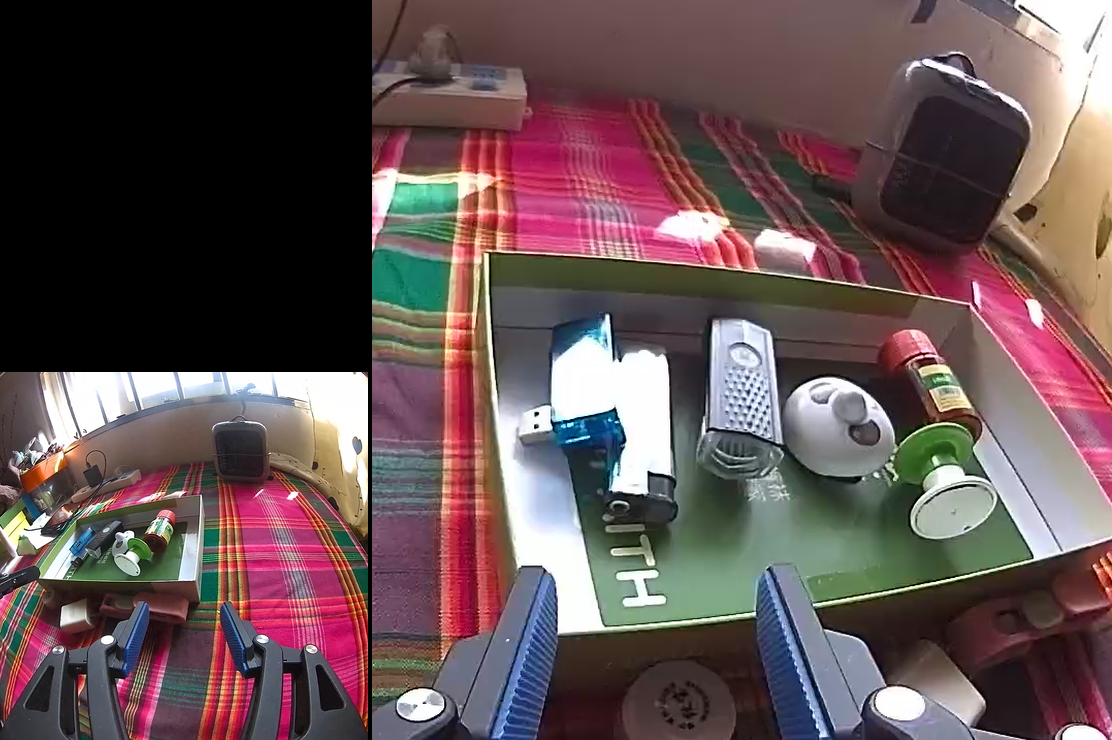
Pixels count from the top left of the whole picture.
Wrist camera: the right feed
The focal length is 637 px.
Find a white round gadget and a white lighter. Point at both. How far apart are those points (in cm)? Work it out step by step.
White round gadget: pixel (836, 429), depth ≈ 22.8 cm
White lighter: pixel (645, 433), depth ≈ 21.1 cm
Offset across the image ≈ 7.0 cm
Depth offset = 22.8 - 21.1 = 1.7 cm
Straight-line distance = √(offset across the image² + depth offset²) = √(7.0² + 1.7²) = 7.2 cm
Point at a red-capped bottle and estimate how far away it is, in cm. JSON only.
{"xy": [931, 377], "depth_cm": 24.7}
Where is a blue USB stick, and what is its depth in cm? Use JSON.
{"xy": [588, 403], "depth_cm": 20.0}
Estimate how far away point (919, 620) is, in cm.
18.1
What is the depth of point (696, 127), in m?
0.492
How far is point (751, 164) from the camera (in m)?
0.461
